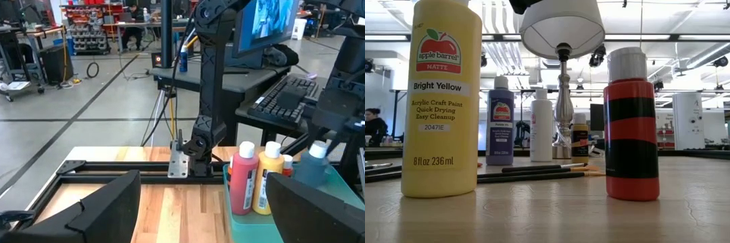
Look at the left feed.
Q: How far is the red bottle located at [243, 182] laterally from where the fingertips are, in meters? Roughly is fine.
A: right: 0.11 m
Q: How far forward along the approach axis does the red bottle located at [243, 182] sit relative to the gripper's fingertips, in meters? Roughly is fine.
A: about 0.33 m
